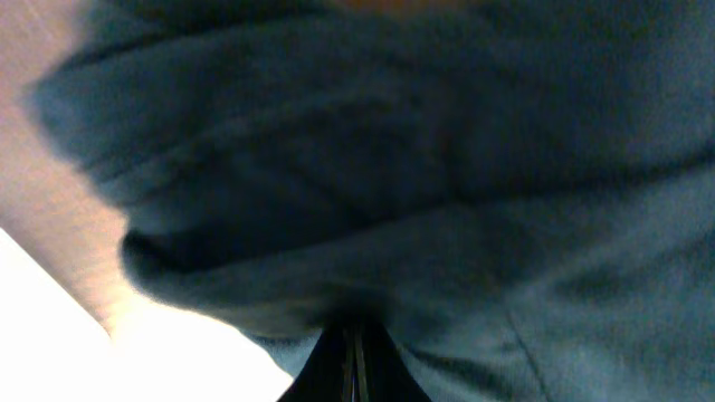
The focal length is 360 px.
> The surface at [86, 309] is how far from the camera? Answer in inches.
The camera is 4.4 inches from the surface at [86, 309].
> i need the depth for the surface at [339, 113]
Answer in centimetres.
Approximately 8.4 centimetres.
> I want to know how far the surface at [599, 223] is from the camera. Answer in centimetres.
Close to 9.5 centimetres.
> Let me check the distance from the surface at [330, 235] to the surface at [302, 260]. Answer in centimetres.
About 1.0 centimetres apart.
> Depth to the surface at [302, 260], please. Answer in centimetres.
9.8 centimetres, roughly.
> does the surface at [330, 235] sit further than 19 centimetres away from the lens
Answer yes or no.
no
